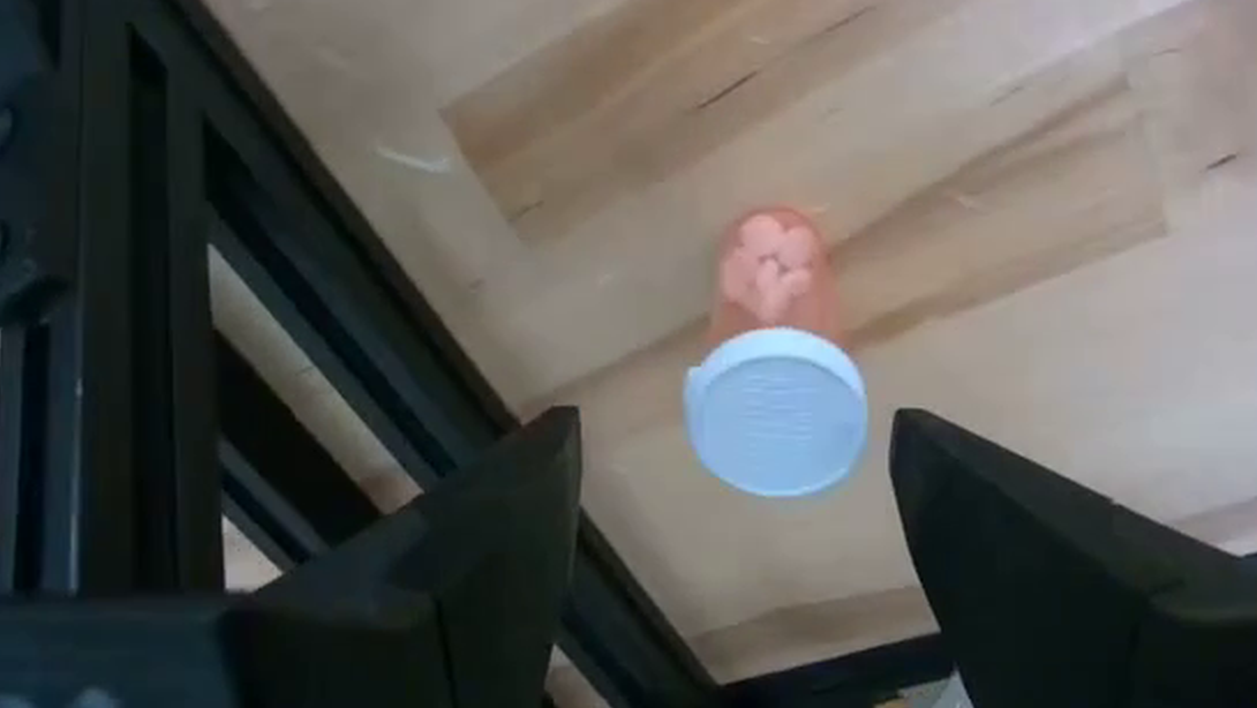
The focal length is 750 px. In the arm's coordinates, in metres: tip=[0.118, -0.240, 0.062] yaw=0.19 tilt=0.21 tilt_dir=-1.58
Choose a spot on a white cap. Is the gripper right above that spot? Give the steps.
White cap: at (773, 390)
Where the gripper would land: (738, 399)
Error right in the image ~ 0.005 m
Error up in the image ~ 0.002 m
Image right, in the arm's axes = (cos(yaw), sin(yaw)) = (cos(0.19), sin(0.19)) = (0.982, 0.189)
Image up, in the arm's axes = (-sin(yaw), cos(yaw)) = (-0.189, 0.982)
Move = error right * image right + error up * image up = 0.005 * (0.982, 0.189) + 0.002 * (-0.189, 0.982) = (0.005, 0.003) m
Goal = tip + move = (0.118, -0.240) + (0.005, 0.003) = (0.123, -0.237) m
Distance to move = sqrt(0.005**2 + 0.003**2) = 0.006 m
Lined up (within 0.02 m)? 0.006 < 0.02, so yes
